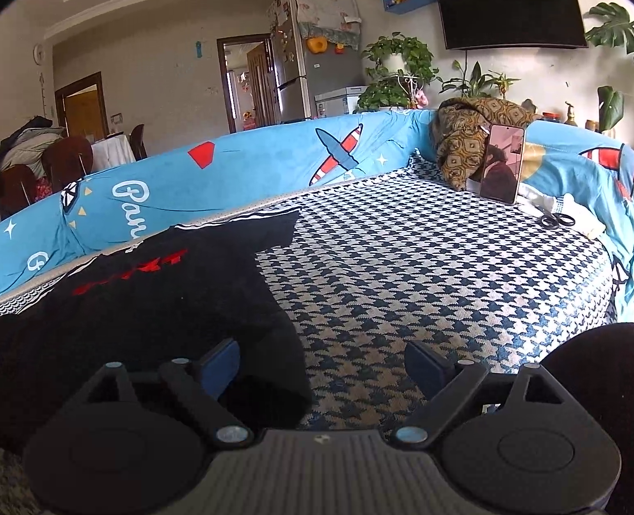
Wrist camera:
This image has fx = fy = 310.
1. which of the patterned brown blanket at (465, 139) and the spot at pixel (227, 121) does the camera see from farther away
spot at pixel (227, 121)
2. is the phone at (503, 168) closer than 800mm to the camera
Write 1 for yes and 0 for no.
1
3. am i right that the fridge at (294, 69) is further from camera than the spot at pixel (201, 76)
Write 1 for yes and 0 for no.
0
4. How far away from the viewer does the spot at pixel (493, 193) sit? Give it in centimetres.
49.9
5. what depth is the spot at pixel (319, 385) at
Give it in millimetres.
218
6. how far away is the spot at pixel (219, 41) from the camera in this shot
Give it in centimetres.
341.3
